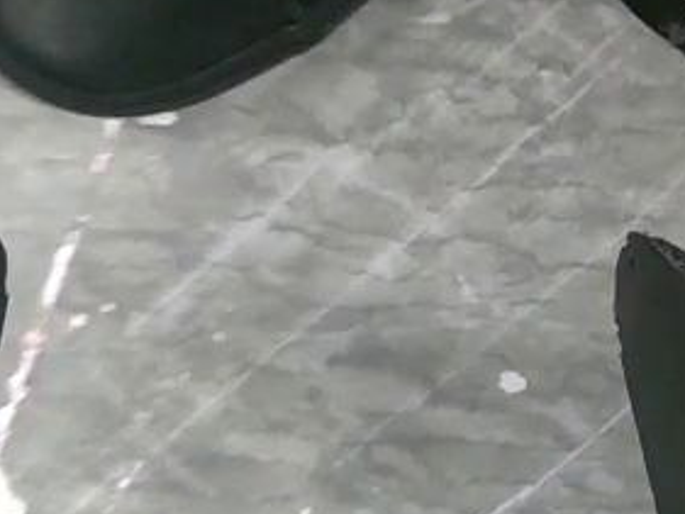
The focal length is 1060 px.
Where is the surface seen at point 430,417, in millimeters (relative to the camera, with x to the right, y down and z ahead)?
(23, 41, 282)

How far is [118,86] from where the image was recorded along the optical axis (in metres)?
0.208

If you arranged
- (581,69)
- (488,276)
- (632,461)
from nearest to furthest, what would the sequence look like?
(581,69) < (488,276) < (632,461)

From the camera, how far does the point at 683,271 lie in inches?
4.88

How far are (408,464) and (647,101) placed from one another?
11.5 cm

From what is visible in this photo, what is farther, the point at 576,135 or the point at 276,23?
the point at 576,135

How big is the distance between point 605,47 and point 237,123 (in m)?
0.087

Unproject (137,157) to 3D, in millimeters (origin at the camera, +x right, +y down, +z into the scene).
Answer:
(-49, -24, 254)

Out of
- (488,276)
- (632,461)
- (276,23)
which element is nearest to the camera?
(276,23)

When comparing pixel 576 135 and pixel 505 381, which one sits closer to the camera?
pixel 576 135

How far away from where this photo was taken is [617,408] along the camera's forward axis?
279 millimetres

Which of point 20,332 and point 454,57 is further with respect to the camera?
point 20,332

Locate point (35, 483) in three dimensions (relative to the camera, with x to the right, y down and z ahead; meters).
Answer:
(-0.084, 0.061, 0.297)

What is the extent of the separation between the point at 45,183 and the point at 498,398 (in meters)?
0.127

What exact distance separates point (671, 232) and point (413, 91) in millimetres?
72

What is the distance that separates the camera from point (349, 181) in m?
0.254

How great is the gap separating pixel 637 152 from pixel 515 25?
0.043 metres

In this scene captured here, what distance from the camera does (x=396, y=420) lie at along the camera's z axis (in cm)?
28.3

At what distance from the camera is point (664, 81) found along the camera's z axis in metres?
0.240

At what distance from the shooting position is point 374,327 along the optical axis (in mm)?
271

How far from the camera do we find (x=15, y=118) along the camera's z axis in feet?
0.823

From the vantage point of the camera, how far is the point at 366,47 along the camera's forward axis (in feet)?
0.786
